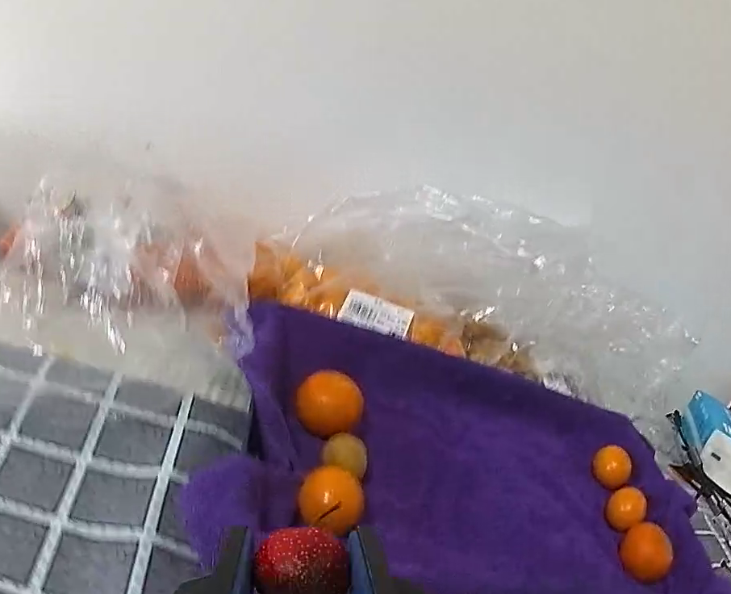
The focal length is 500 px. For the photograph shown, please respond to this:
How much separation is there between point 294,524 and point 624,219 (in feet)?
1.610

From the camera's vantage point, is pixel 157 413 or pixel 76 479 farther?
pixel 157 413

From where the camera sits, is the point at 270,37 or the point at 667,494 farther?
the point at 270,37

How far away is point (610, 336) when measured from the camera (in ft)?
1.539

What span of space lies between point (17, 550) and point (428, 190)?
38.7 centimetres

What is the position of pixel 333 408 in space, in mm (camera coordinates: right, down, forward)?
(-18, 62, 270)

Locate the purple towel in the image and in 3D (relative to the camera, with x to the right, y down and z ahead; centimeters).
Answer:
(478, 500), at (7.1, 11.9, 27.5)

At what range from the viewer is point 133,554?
6.50 inches

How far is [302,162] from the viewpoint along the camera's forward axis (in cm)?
46.6

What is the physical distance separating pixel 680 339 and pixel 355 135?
38.2 cm

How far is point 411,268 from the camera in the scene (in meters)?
0.450

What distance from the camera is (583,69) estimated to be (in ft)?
1.463

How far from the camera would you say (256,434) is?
0.228 meters

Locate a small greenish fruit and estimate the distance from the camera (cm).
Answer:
[346,456], 24.3 cm

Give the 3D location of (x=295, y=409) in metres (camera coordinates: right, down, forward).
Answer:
(-0.040, 0.065, 0.280)

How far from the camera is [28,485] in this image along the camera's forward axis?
0.569 ft

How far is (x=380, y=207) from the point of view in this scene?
0.426 m

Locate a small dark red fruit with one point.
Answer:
(302,569)

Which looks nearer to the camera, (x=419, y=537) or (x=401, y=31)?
(x=419, y=537)

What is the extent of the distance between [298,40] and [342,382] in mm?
328
